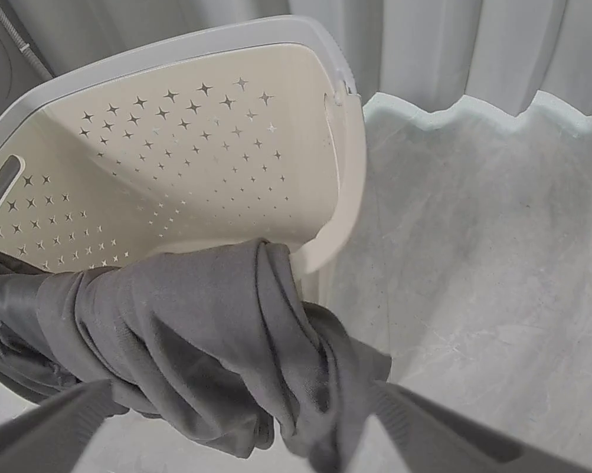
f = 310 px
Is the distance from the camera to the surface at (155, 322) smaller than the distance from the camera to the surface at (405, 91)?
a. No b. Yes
b
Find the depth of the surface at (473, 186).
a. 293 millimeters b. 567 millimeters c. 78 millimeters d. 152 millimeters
b
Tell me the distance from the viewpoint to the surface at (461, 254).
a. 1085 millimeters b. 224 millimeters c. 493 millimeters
c
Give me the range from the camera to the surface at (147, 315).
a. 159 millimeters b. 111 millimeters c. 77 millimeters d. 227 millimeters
b
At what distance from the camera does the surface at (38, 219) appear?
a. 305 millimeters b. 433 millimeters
a
